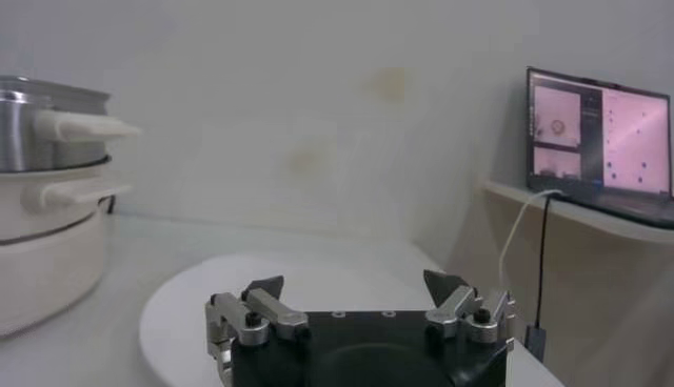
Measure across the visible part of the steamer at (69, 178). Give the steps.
Physical size ≈ 21.4 cm
Opposite edges: (69, 86), (69, 305)
Size in the image = 305 - 86 = 219 px
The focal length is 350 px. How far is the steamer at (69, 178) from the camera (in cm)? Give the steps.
Depth = focal length · physical size / size in the image = 350 · 21.4 / 219 = 34.2 cm
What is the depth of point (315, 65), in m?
0.67
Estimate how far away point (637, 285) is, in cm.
83.7
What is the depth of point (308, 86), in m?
0.68
